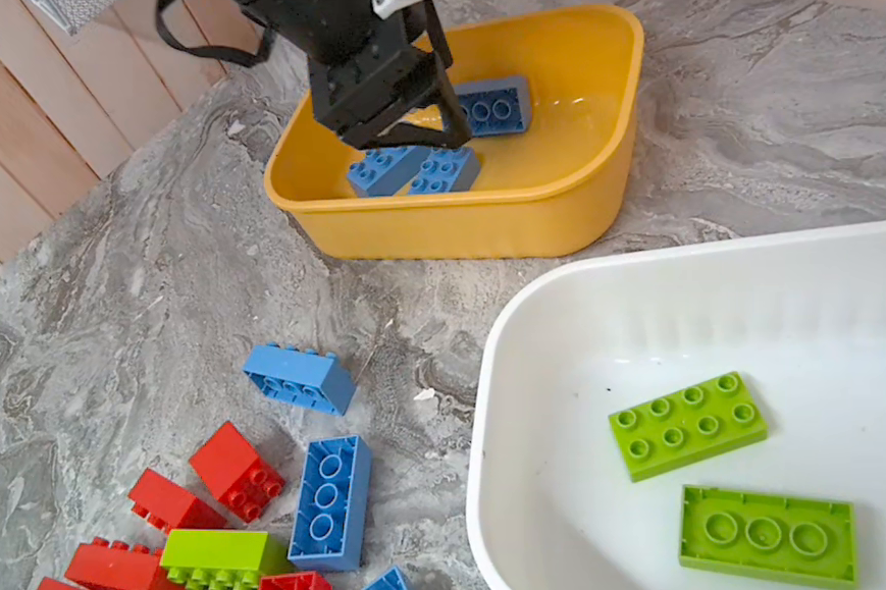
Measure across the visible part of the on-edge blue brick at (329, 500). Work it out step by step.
Physical size ~ 7.0 cm
Opposite edges: (323, 571), (336, 438)
Size in pixels = sqrt((336 - 323)**2 + (571 - 438)**2) = 134 px
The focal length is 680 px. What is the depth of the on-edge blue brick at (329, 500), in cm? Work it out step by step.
Distance from the camera = focal length * physical size / size in pixels = 680 * 7.0 / 134 = 35.5 cm
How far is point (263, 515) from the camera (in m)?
0.396
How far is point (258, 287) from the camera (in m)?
0.512
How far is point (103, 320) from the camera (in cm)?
56.2
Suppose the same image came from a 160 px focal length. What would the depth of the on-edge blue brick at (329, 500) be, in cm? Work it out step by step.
Distance from the camera = focal length * physical size / size in pixels = 160 * 7.0 / 134 = 8.4 cm
